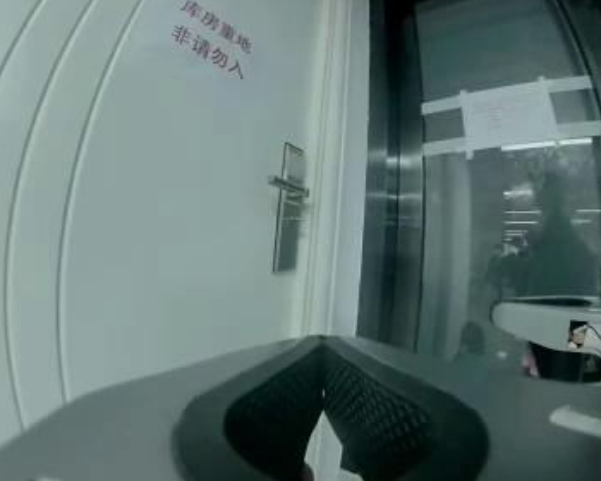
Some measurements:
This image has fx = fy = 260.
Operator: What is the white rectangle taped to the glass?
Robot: A sheet of paper
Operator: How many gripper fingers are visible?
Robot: Two
Operator: Is the camera more than 37 inches away from the lock plate at 287,207? (Y/N)
Robot: N
Operator: I need the actual distance from pixel 133,23 to pixel 437,42, not the on-screen one. [inches] Tell me briefly.
Robot: Straight-line distance, pixel 133,23 to pixel 437,42: 46 inches.
Operator: Find the distance between pixel 258,291 and the camera. [inches] Answer in a sentence.
Robot: From the viewpoint of this photo, pixel 258,291 is 24 inches away.
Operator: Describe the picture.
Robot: A dark two-fingered gripper is in front of a white door with red Chinese writing and a metal handle, beside a dark reflective glass panel with a sheet of paper taped to it.
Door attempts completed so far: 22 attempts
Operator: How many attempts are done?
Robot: 22 attempts have been completed so far.
Operator: Say the depth of pixel 437,42. [inches] Answer in a sentence.
Robot: The camera is separated from pixel 437,42 by 34 inches.
